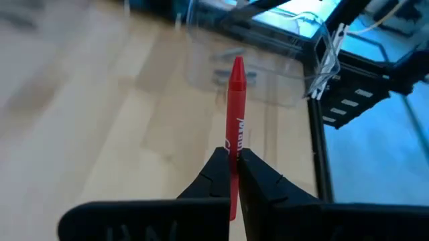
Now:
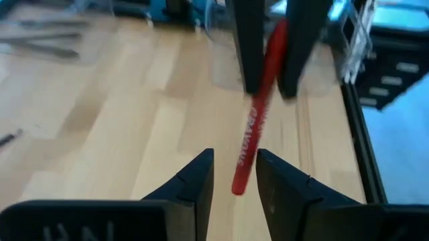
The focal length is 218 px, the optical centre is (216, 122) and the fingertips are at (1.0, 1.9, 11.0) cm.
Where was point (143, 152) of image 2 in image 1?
[102, 145]
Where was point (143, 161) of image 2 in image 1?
[101, 154]
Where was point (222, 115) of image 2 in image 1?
[192, 114]
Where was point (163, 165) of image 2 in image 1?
[124, 160]
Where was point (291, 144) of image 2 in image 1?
[257, 149]
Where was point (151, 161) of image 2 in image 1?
[111, 155]
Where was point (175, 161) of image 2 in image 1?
[138, 157]
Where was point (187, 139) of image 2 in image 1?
[152, 135]
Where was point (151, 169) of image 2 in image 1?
[111, 164]
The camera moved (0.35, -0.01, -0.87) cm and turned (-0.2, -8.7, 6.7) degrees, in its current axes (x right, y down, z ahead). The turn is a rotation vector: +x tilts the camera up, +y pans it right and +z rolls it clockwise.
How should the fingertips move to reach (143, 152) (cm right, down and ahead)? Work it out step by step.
In image 1: (102, 145)
Lens distortion: small
Without the rotation = (102, 145) rotated by (0.2, 8.7, -6.7) degrees = (144, 153)
Parallax in x = 144 - 143 = 1 px, too small to triangulate
Estimated depth ≈ 32.7 cm
Right of the camera = (x - centre x) · depth / focal length = (143 - 216) · 32.7 / 218 = -11.0 cm
Down from the camera = (y - centre y) · depth / focal length = (152 - 122) · 32.7 / 218 = 4.5 cm
From the fingertips = (right, down, depth) - fingertips = (-11.0, 4.5, 32.7) - (1.0, 1.9, 11.0) = (-12.0, 2.6, 21.7) cm
Between the fingers? no
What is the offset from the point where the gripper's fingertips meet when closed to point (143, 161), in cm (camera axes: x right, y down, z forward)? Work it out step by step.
In image 1: (101, 154)
Lens distortion: small
Without the rotation = (101, 154) rotated by (0.2, 8.7, -6.7) degrees = (145, 162)
Parallax in x = 145 - 143 = 2 px, too small to triangulate
Estimated depth ≈ 32.0 cm
Right of the camera = (x - centre x) · depth / focal length = (143 - 216) · 32.0 / 218 = -10.7 cm
Down from the camera = (y - centre y) · depth / focal length = (161 - 122) · 32.0 / 218 = 5.7 cm
From the fingertips = (right, down, depth) - fingertips = (-10.7, 5.7, 32.0) - (1.0, 1.9, 11.0) = (-11.7, 3.8, 21.0) cm
Between the fingers? no
